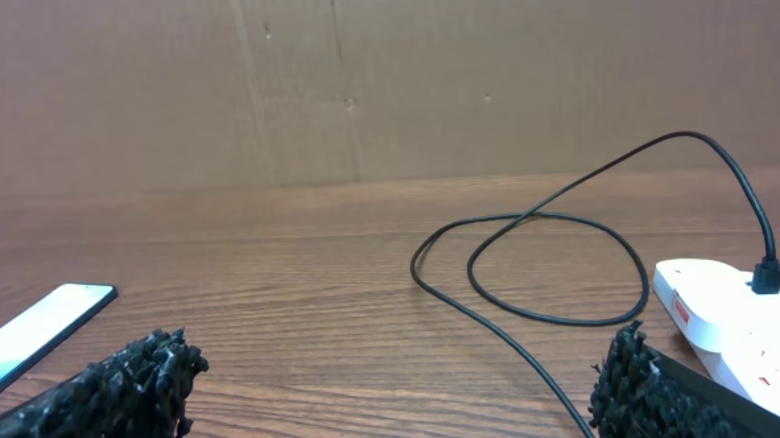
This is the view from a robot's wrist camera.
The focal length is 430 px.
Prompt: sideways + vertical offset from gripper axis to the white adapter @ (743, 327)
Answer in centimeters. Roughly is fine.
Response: It's 22 centimeters to the right and 11 centimeters down in the gripper's frame.

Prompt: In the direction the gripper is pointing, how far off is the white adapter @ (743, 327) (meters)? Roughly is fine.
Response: About 0.14 meters.

